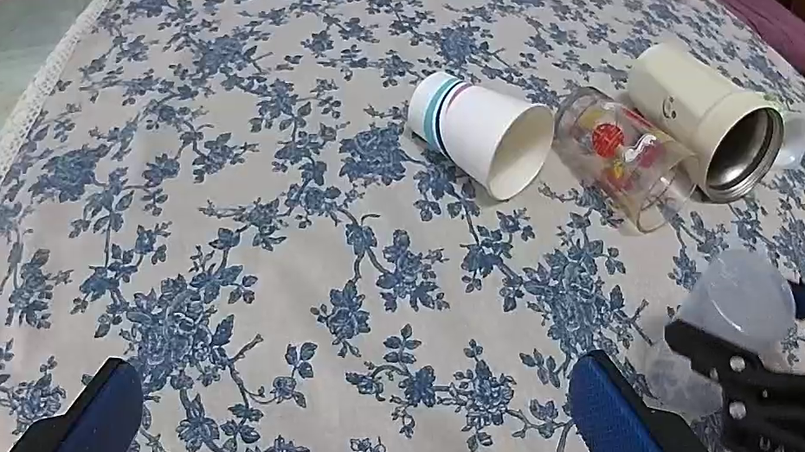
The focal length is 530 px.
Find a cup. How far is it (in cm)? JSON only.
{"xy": [495, 135], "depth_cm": 31.4}
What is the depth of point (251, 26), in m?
0.531
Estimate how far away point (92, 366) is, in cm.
25.4
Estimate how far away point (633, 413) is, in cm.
8.7
